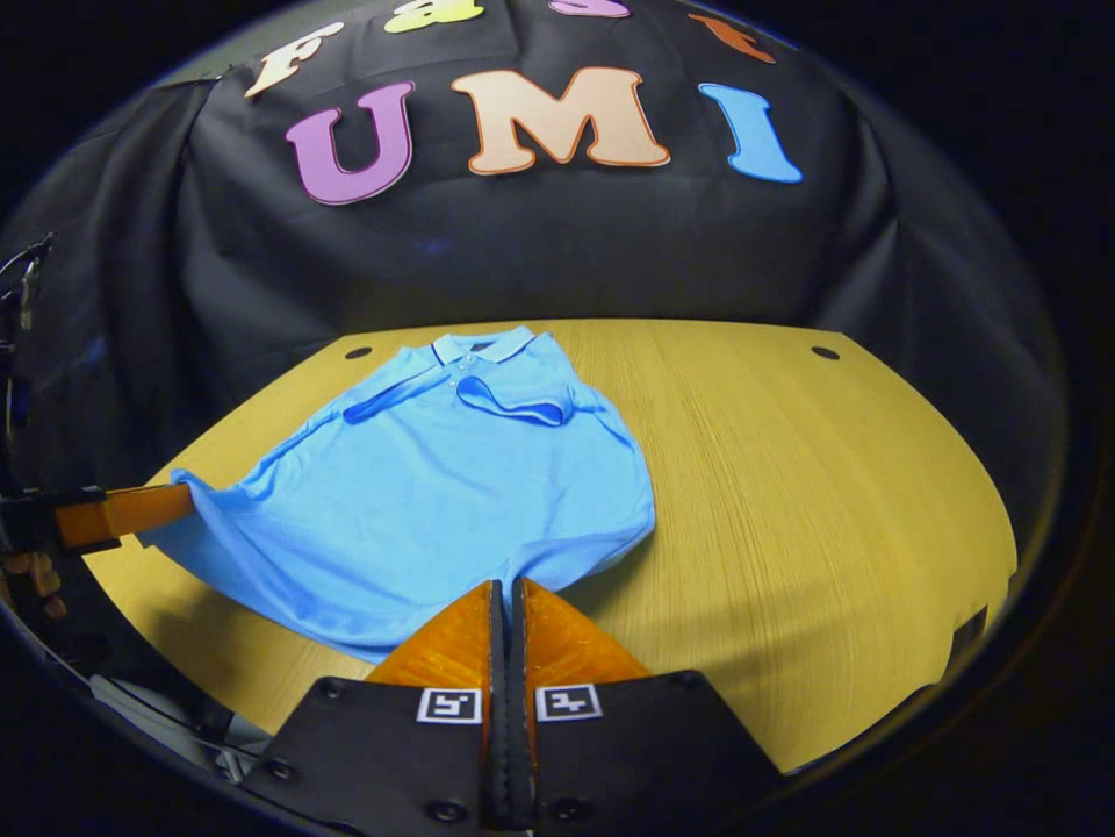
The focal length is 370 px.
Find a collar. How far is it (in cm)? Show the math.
Pixel: (454, 344)
Edges: (436, 352), (529, 342)
Apparent span = sqrt((529 - 436)**2 + (352 - 342)**2) = 94 px
Physical span ~ 14.2 cm
Depth = focal length * physical span / apparent span = 370 * 14.2 / 94 = 55.9 cm
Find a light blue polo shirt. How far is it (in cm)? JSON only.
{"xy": [460, 478], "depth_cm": 31.0}
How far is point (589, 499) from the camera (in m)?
0.272
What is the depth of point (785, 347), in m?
0.478
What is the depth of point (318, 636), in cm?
17.3
